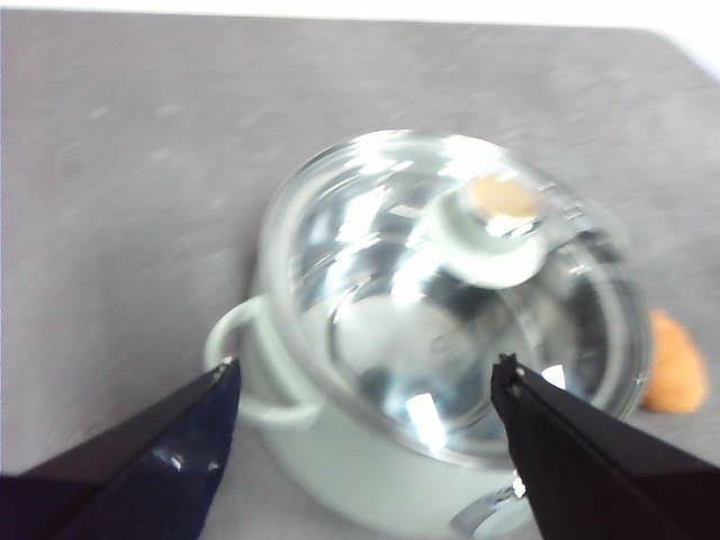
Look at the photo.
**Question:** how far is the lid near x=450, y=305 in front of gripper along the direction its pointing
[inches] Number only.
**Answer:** 11.6

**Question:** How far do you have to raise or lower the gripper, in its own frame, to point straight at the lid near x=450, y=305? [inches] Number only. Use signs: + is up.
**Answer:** -4.5

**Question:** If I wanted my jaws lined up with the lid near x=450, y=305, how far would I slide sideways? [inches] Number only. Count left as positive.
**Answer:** -2.8

